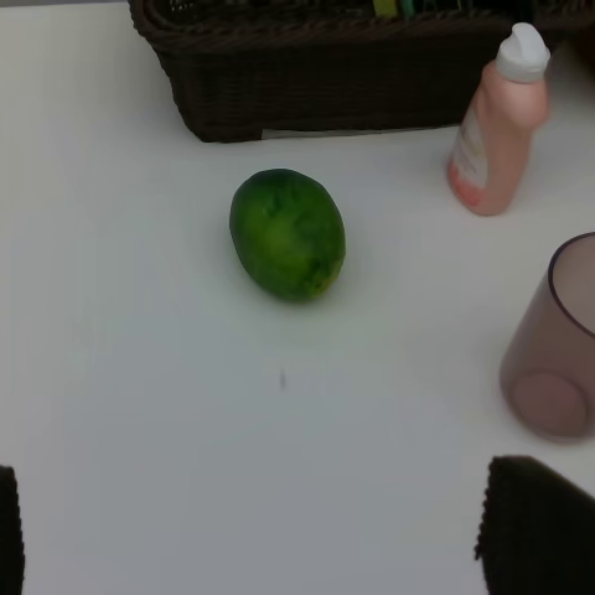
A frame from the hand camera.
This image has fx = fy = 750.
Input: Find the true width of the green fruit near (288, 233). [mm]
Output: About 64 mm across.
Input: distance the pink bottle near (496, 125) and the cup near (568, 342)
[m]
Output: About 0.159 m, straight-line.
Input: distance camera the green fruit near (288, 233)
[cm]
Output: 42.1 cm or so.
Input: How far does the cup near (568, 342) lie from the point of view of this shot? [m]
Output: It's roughly 0.336 m from the lens.
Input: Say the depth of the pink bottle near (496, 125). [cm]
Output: Close to 44.0 cm.
